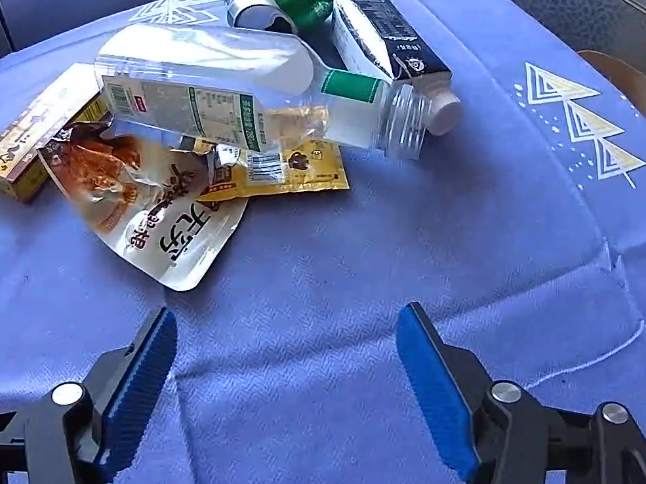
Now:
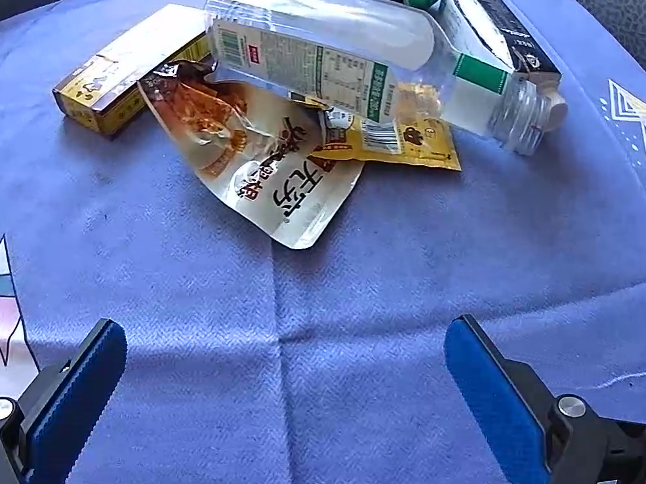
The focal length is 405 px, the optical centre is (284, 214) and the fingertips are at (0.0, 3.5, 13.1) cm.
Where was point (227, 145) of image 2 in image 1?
[120, 198]
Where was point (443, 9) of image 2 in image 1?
[333, 24]
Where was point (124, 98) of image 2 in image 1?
[33, 165]
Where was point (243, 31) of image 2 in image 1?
[127, 84]
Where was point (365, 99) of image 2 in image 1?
[241, 131]
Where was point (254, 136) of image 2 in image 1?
[143, 187]
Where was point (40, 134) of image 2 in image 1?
out of view
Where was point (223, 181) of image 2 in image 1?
[116, 234]
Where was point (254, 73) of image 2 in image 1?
[146, 122]
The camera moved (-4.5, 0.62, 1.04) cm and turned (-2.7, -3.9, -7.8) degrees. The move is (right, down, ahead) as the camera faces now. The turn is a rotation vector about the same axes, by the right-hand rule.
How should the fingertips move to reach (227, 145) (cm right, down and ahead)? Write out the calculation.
Same point in image 1: (120, 198)
Lens distortion: too large to triangulate
Estimated depth ≈ 20.8 cm
Right of the camera = (x - centre x) * depth / focal length = (227 - 284) * 20.8 / 405 = -2.9 cm
Down from the camera = (y - centre y) * depth / focal length = (145 - 214) * 20.8 / 405 = -3.5 cm
From the fingertips = (right, down, depth) - fingertips = (-2.9, -3.5, 20.8) - (0.0, 3.5, 13.1) = (-2.9, -7.0, 7.7) cm
If I closed now, would that point be between the fingertips? no
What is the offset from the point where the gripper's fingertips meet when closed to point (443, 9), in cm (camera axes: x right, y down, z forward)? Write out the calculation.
Same point in image 1: (333, 24)
Lens distortion: too large to triangulate
Estimated depth ≈ 26.9 cm
Right of the camera ≈ 12.4 cm
Down from the camera ≈ -15.9 cm
From the fingertips = (right, down, depth) - fingertips = (12.4, -15.9, 26.9) - (0.0, 3.5, 13.1) = (12.4, -19.4, 13.8) cm
If I closed now, would that point be between the fingertips? no
